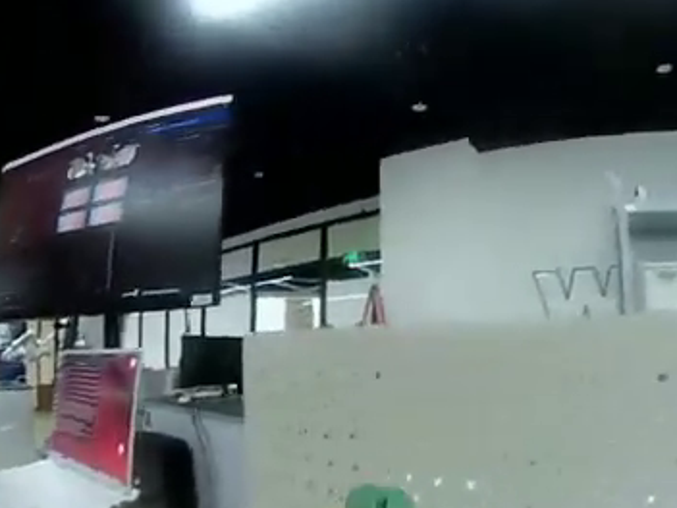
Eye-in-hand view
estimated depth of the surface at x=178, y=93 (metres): 2.52
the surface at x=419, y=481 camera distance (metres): 0.26
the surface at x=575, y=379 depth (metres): 0.21
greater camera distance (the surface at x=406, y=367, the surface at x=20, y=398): surface at x=20, y=398
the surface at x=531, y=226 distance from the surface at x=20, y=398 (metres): 4.61
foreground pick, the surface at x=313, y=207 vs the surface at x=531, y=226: surface at x=531, y=226
